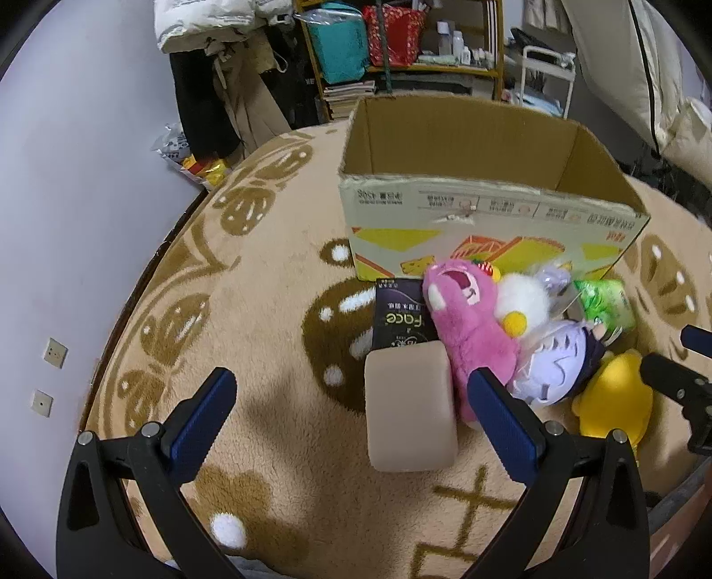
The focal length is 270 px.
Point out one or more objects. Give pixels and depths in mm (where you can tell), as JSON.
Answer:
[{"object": "beige foam block", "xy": [410, 410], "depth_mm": 140}, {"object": "pink plush", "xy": [467, 321], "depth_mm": 151}, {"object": "wall", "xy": [67, 178]}, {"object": "open empty cardboard box", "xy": [481, 196], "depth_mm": 135}, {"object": "purple-haired doll", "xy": [556, 365], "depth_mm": 123}, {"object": "white plush", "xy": [521, 303], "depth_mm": 158}]

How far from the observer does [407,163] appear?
0.275 meters

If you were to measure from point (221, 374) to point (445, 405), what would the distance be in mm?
113

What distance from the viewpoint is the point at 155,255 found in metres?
0.919

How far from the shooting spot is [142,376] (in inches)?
9.16

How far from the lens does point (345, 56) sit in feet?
2.250

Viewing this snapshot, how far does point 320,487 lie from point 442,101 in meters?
0.339

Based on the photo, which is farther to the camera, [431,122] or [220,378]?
[431,122]

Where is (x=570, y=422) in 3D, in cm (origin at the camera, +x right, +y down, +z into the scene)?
(17.5, 10.6, 14.9)

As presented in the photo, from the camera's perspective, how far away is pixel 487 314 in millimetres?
158

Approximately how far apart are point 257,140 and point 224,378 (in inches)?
43.91

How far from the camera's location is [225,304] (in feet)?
0.842

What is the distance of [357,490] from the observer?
158 mm

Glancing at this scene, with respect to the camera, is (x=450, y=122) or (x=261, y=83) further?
(x=261, y=83)

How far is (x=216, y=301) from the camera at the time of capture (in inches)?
10.29

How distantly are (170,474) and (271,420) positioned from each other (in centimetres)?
15.2

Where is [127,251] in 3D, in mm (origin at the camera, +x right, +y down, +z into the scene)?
(-859, -149, 782)

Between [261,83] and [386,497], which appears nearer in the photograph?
[386,497]
